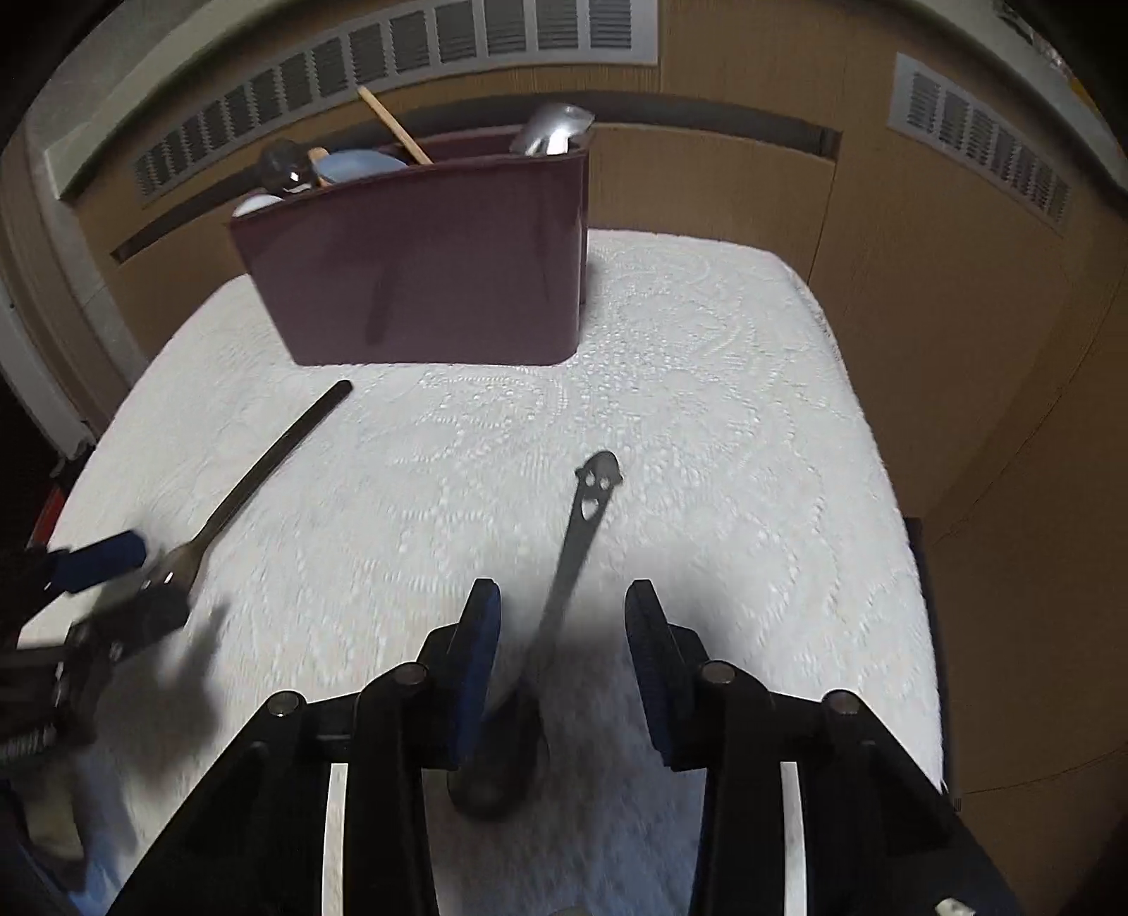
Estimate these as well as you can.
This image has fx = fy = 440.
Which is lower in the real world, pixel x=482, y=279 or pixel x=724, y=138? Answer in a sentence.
It's pixel x=482, y=279.

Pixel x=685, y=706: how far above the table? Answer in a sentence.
Its height is 52 millimeters.

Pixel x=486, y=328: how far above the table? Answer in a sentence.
It's 22 millimeters up.

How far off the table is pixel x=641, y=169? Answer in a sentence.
Its height is 54 millimeters.

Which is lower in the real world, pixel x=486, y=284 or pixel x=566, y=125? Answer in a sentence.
It's pixel x=486, y=284.

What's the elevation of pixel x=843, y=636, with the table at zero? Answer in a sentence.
Its height is 0 millimeters.

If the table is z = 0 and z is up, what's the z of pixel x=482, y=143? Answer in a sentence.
Its height is 99 millimeters.

